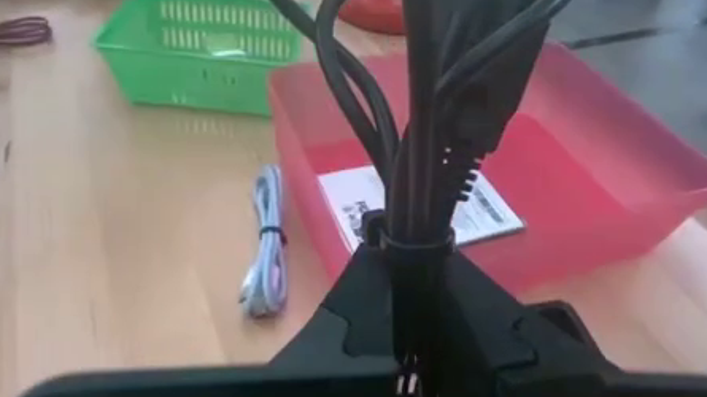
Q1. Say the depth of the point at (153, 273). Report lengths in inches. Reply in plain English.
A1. The estimated depth of the point at (153, 273) from the camera is 12 in.

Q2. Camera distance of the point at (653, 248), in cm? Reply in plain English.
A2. Along the camera's viewing axis, the point at (653, 248) is 35 cm out.

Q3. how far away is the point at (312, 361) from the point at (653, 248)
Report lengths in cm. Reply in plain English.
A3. Measured in 3D, the distance from the point at (653, 248) to the point at (312, 361) is 36 cm.

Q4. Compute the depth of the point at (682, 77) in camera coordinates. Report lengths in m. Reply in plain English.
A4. The camera is separated from the point at (682, 77) by 2.60 m.

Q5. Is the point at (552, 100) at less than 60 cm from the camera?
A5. Yes.

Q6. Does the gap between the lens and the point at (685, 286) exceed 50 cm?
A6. No.

